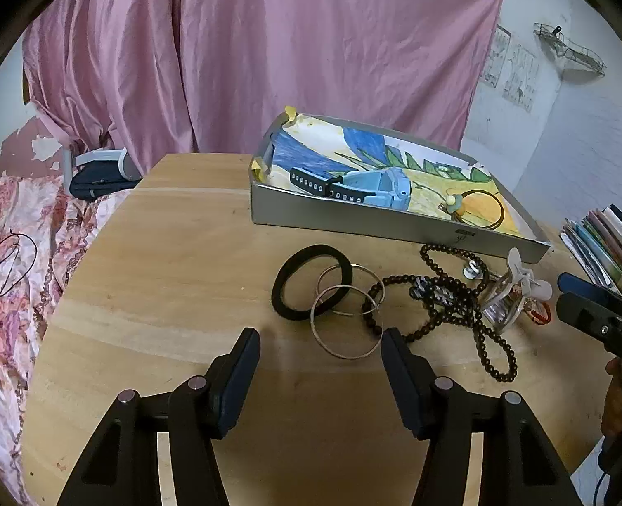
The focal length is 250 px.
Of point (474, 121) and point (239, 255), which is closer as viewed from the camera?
point (239, 255)

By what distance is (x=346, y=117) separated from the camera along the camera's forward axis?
0.73 metres

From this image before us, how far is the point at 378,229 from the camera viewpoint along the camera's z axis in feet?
0.66

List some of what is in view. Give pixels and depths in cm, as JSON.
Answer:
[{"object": "table", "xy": [160, 320], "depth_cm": 12.8}]

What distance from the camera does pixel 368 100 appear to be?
26.94 inches

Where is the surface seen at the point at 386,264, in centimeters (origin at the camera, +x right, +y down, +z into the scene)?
(5.8, 0.9, 18.9)

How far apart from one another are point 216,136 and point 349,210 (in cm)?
70.4

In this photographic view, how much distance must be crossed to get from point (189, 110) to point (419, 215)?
71.3 cm

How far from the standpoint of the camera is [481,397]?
6.2 centimetres

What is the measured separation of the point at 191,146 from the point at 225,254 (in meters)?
0.63

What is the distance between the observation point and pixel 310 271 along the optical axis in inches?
6.82

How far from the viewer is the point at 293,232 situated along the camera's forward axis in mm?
199

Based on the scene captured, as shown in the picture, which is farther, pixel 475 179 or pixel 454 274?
pixel 475 179

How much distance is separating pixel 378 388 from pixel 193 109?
2.559ft

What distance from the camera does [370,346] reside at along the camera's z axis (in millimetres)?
138

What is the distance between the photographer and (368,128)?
0.37 metres

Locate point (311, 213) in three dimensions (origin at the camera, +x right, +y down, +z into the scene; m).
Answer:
(0.001, -0.030, 0.190)

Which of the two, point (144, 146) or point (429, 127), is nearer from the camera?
point (144, 146)
